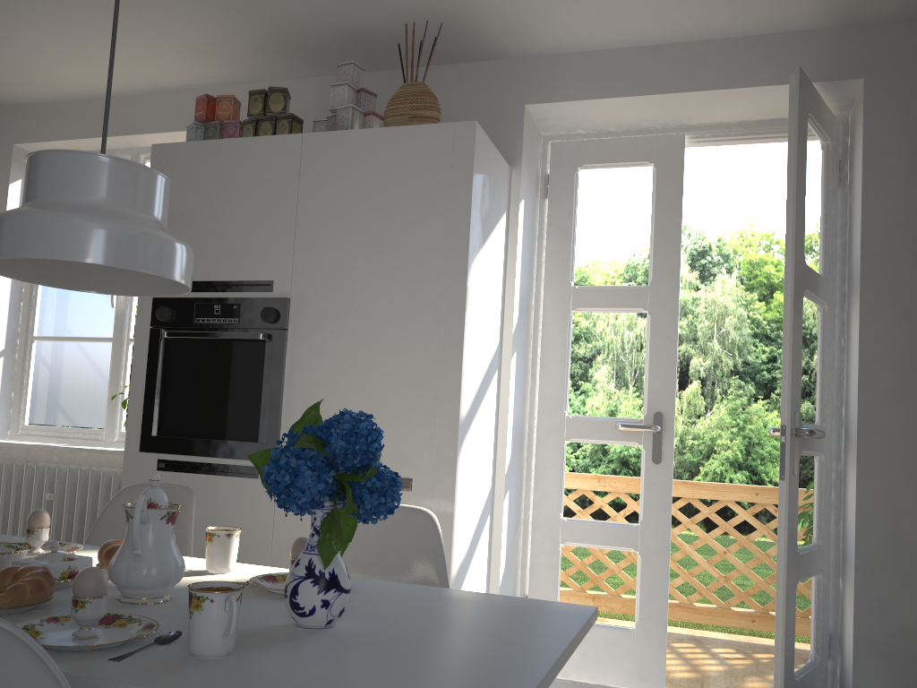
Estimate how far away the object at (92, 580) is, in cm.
116.3
